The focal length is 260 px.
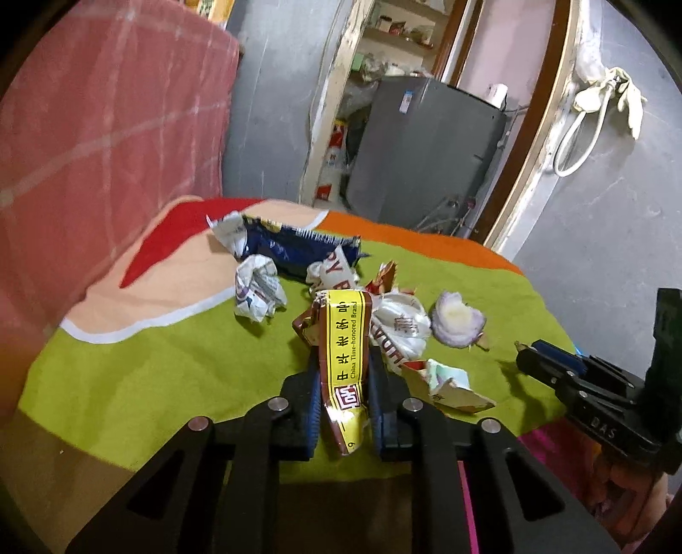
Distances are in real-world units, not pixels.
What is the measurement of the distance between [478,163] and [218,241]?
4.035 ft

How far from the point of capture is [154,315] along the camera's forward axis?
0.407 ft

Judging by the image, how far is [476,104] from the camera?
81.6 centimetres

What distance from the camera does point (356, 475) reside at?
99 millimetres

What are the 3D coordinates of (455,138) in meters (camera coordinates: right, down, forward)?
(0.487, -0.644, 0.927)

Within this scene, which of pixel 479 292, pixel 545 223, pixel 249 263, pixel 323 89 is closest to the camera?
pixel 249 263

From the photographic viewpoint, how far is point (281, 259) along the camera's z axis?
0.197 metres

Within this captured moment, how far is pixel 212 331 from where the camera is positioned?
13.7 cm

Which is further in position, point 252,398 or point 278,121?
point 278,121

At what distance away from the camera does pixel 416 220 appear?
1.173 metres

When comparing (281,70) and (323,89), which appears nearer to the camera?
(281,70)

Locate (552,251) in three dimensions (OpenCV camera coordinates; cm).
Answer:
(76.0, -13.0, 71.5)

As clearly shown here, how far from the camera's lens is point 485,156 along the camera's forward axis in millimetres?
986

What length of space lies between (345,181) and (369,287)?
1.501 metres

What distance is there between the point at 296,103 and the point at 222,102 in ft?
0.640

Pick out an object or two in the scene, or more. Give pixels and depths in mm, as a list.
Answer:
- silvery wrapper (400,328): 154 mm
- dark blue packet (294,252): 192 mm
- green cloth (170,362): 109 mm

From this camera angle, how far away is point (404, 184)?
1.053 metres

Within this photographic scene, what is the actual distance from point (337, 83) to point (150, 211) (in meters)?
0.505
